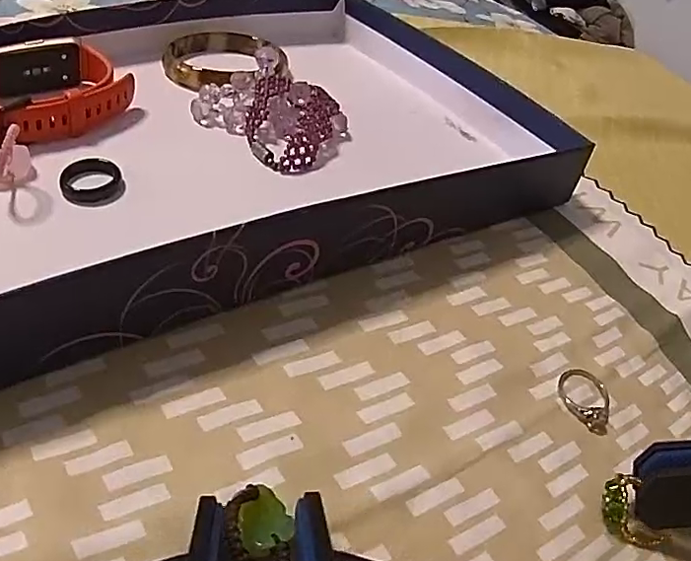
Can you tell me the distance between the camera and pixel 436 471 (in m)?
0.148

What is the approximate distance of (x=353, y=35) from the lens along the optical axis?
0.348 metres

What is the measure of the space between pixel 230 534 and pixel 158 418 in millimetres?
38

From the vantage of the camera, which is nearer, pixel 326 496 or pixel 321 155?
pixel 326 496

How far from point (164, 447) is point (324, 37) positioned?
0.283m

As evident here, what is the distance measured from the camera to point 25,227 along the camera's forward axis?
0.179 metres

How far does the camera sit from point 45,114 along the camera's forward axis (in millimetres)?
207

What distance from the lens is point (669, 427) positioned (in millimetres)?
179

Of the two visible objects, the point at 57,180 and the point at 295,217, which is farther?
the point at 57,180

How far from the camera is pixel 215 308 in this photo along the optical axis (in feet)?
0.551

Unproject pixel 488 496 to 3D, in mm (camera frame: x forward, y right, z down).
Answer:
(146, 38, 54)

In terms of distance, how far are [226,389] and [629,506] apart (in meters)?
0.116

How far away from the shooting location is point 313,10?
337mm

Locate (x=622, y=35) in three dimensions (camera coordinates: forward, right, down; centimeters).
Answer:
(156.6, 83.4, -73.6)

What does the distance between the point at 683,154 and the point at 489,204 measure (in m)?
0.241

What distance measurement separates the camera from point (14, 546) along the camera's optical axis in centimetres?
10.7

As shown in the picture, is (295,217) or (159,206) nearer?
(295,217)

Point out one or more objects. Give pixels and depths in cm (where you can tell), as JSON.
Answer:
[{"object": "orange smartwatch", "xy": [43, 93]}, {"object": "patterned yellow-and-white bedspread", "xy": [448, 354], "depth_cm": 18.0}, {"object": "pale pink ring", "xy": [14, 176]}, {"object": "gold bangle", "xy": [216, 58]}, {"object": "black ring", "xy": [93, 181]}]
